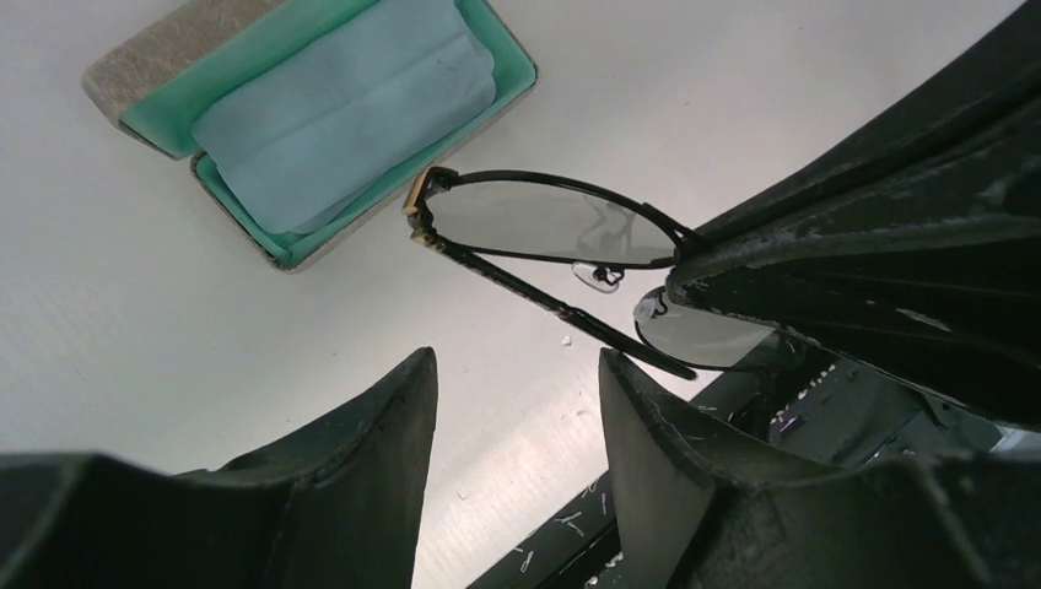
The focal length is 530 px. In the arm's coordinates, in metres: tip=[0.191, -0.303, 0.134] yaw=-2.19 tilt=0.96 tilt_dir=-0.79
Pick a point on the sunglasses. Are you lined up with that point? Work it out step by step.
Sunglasses: pixel (541, 221)
Going straight down, the gripper lands at: (462, 345)
Gap right in the picture: about -0.003 m
Gap up in the picture: about 0.032 m
Picture right, in the arm's axes = (cos(yaw), sin(yaw)) = (cos(-2.19), sin(-2.19)) = (-0.580, -0.814)
Picture up, in the arm's axes = (-sin(yaw), cos(yaw)) = (0.814, -0.580)
Move = gap right * picture right + gap up * picture up = -0.003 * (-0.580, -0.814) + 0.032 * (0.814, -0.580) = (0.028, -0.016) m
Target = tip + move = (0.191, -0.303) + (0.028, -0.016) = (0.219, -0.319) m
Length of the move = sqrt(0.028^2 + (-0.016)^2) = 0.032 m
Lined up (within 0.02 m)? 0.032 >= 0.02, so no
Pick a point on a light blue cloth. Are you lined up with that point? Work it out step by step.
Light blue cloth: pixel (344, 111)
Going straight down, the gripper lands at: (462, 345)
Gap right in the picture: about -0.058 m
Gap up in the picture: about 0.112 m
Picture right, in the arm's axes = (cos(yaw), sin(yaw)) = (cos(-2.19), sin(-2.19)) = (-0.580, -0.814)
Picture up, in the arm's axes = (-sin(yaw), cos(yaw)) = (0.814, -0.580)
Move = gap right * picture right + gap up * picture up = -0.058 * (-0.580, -0.814) + 0.112 * (0.814, -0.580) = (0.125, -0.018) m
Target = tip + move = (0.191, -0.303) + (0.125, -0.018) = (0.316, -0.321) m
Length of the move = sqrt(0.125^2 + (-0.018)^2) = 0.126 m
Lined up (within 0.02 m)? 0.126 >= 0.02, so no
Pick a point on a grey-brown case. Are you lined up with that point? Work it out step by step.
Grey-brown case: pixel (124, 74)
Going straight down, the gripper lands at: (462, 345)
Gap right in the picture: about -0.118 m
Gap up in the picture: about 0.089 m
Picture right, in the arm's axes = (cos(yaw), sin(yaw)) = (cos(-2.19), sin(-2.19)) = (-0.580, -0.814)
Picture up, in the arm's axes = (-sin(yaw), cos(yaw)) = (0.814, -0.580)
Move = gap right * picture right + gap up * picture up = -0.118 * (-0.580, -0.814) + 0.089 * (0.814, -0.580) = (0.141, 0.044) m
Target = tip + move = (0.191, -0.303) + (0.141, 0.044) = (0.332, -0.259) m
Length of the move = sqrt(0.141^2 + 0.044^2) = 0.148 m
Lined up (within 0.02 m)? 0.148 >= 0.02, so no
